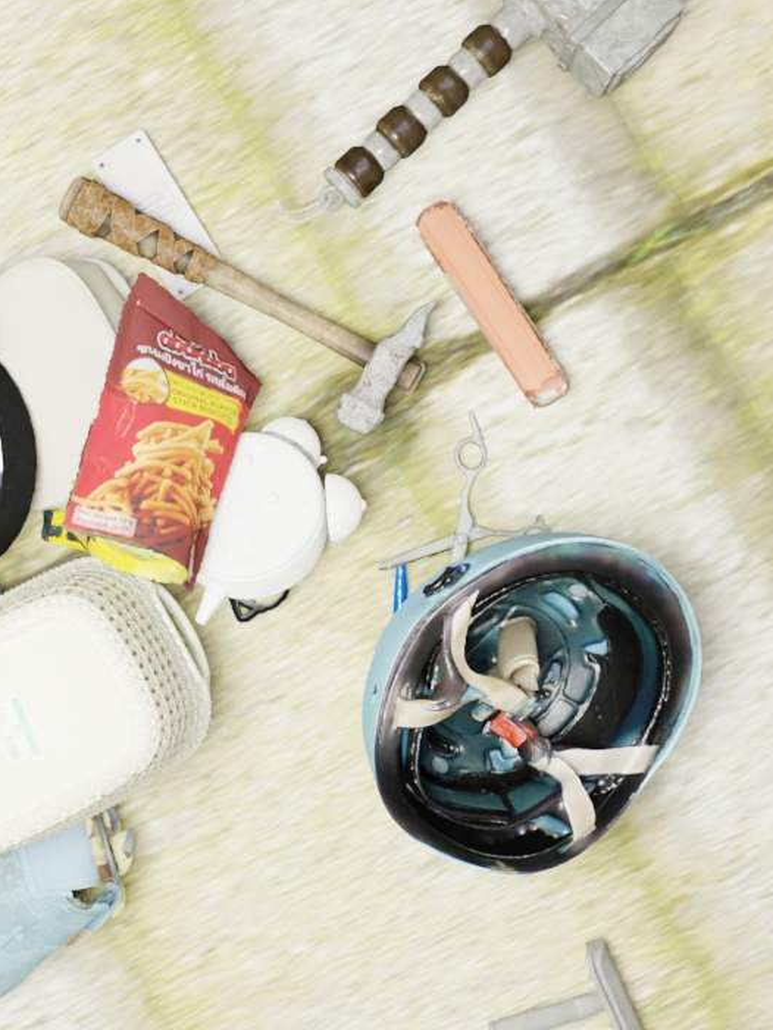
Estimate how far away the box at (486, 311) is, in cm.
106.2
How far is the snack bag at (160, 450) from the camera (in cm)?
100.3
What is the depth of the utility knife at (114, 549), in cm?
112.2
